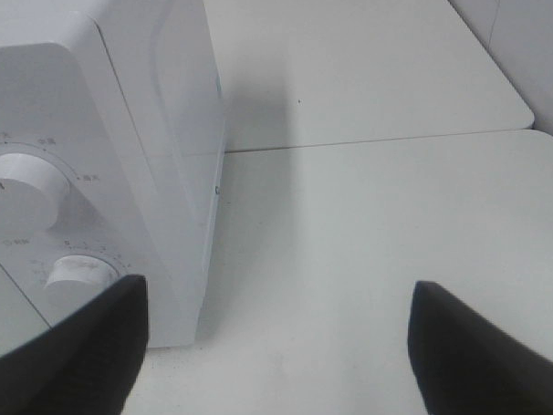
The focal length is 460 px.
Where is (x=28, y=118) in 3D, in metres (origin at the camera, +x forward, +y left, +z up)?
(0.196, 0.105, 0.038)

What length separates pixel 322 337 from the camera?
1.136ft

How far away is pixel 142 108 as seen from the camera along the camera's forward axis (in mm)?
247

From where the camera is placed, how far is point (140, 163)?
23.8 cm

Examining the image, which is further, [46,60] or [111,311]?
[46,60]

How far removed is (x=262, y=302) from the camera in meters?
0.372

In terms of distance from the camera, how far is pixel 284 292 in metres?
0.377

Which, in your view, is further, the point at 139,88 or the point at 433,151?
the point at 433,151

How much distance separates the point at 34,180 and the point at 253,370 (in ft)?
0.667

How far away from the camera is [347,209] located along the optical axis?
0.438 m

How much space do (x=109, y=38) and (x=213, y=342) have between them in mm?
231

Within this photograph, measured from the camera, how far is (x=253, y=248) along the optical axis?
1.354 ft

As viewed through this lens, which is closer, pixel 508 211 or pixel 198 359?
pixel 198 359

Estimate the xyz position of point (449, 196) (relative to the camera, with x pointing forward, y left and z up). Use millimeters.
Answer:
(439, -166, 11)

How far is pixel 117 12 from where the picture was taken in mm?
219

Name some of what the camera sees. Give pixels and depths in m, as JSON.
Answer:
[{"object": "panel", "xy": [109, 217], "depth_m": 0.239}]

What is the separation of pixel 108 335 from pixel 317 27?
0.689m

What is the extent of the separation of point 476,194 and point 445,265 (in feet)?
0.317
